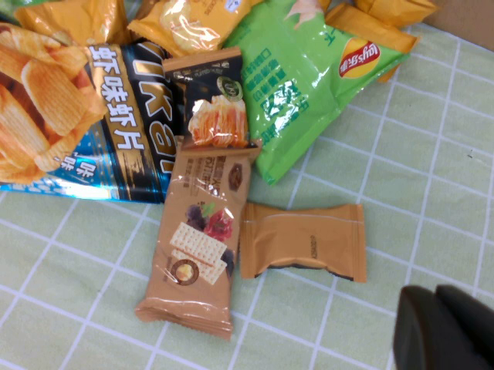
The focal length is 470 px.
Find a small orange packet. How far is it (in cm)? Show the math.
Location: (302, 240)
Opposite edges: (240, 241), (365, 243)
Apparent size = sqrt((365 - 240)^2 + (243 - 241)^2) = 125 px
Actual size: about 8.4 cm
Distance from the camera = focal length * actual size / apparent size = 470 * 8.4 / 125 = 31.6 cm
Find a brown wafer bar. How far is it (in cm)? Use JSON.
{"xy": [199, 245], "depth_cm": 30.0}
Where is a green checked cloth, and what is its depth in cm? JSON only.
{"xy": [93, 307], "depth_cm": 29.4}
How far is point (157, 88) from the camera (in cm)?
33.2
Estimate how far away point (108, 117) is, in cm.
31.7
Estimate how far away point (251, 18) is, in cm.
33.6
